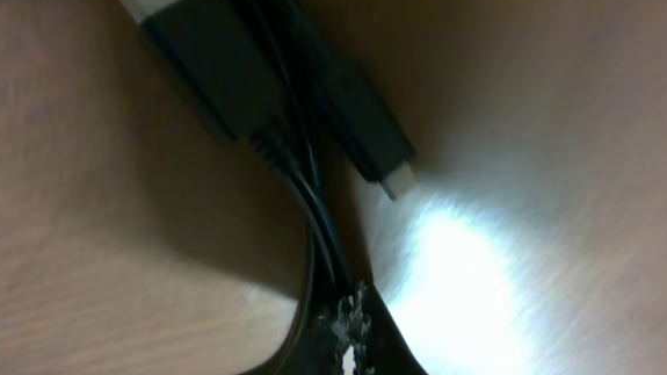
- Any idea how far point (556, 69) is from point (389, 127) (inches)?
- 1.3 in.
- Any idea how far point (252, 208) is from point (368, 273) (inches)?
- 1.3 in.
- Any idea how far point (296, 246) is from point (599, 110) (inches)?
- 2.8 in.
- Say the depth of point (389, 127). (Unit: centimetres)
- 7.5 cm.
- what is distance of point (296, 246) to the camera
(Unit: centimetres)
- 9.2 cm.
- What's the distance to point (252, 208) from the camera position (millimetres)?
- 88 mm.
